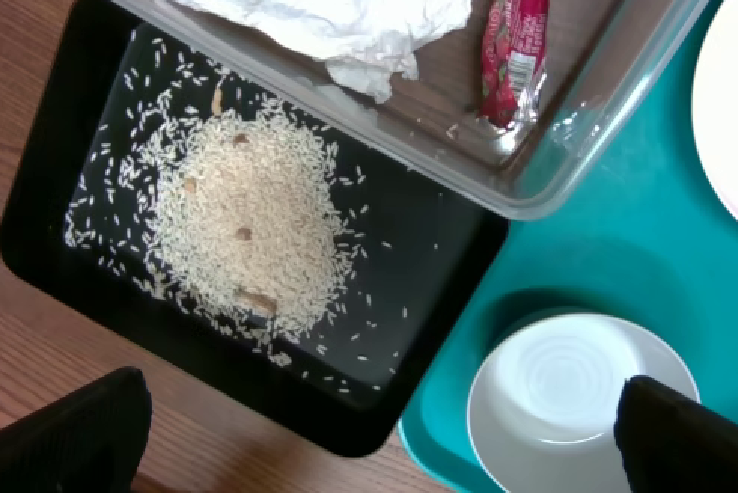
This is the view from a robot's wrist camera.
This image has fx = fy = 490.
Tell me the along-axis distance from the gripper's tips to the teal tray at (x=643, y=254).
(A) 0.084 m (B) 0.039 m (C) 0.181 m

(C) 0.181 m

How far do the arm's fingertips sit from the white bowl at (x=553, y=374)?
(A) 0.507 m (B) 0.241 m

(B) 0.241 m

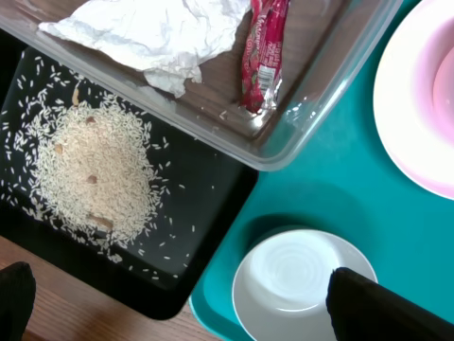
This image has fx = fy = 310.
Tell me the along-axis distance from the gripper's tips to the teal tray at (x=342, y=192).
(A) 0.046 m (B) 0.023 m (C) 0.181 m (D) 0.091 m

(C) 0.181 m

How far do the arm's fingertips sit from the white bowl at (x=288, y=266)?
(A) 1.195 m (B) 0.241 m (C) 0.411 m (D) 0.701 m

(B) 0.241 m

